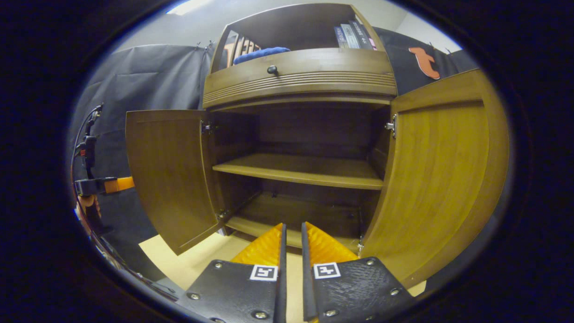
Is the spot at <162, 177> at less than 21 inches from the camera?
yes

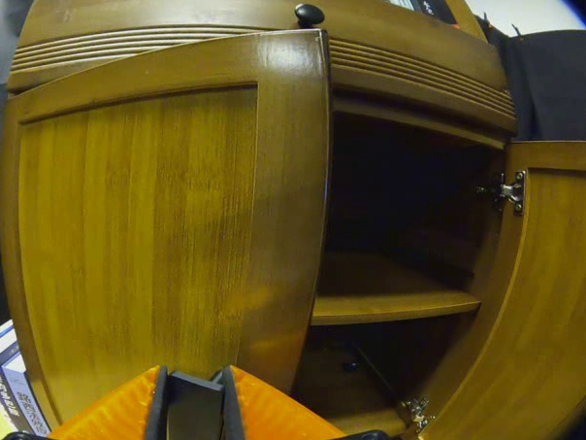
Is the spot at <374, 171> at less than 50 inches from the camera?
yes

